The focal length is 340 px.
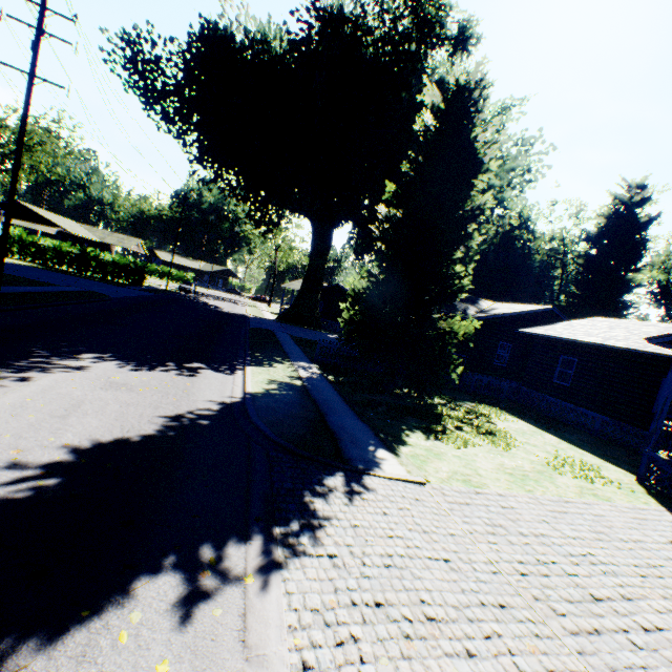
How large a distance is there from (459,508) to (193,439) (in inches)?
200

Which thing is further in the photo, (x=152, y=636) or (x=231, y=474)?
(x=231, y=474)

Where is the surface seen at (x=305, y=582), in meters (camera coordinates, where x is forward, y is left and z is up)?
(3.69, 0.34, -2.70)

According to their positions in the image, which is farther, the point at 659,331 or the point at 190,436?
the point at 659,331

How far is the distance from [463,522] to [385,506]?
1.44 metres

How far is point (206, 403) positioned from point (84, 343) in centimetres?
562

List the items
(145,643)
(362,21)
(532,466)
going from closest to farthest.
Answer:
(145,643)
(532,466)
(362,21)

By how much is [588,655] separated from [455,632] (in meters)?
1.61

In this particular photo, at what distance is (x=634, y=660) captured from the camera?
3.78m

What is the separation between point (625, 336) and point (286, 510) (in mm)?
19883

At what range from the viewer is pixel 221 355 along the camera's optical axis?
1399cm

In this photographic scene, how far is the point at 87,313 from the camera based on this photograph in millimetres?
15844

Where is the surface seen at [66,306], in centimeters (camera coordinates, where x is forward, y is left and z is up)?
(1642, 1316, 146)

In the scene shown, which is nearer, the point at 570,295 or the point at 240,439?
the point at 240,439

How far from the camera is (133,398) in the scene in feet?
24.6

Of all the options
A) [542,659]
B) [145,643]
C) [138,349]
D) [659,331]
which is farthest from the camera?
[659,331]

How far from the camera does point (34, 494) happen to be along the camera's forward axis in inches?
158

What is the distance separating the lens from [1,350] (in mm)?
8422

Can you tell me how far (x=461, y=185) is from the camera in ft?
44.8

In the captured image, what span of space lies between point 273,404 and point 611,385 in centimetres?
1704

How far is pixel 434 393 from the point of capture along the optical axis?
17234 millimetres

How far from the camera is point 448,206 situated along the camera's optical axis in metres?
13.2

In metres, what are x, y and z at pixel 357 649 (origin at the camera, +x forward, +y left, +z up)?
(3.07, -0.20, -2.87)
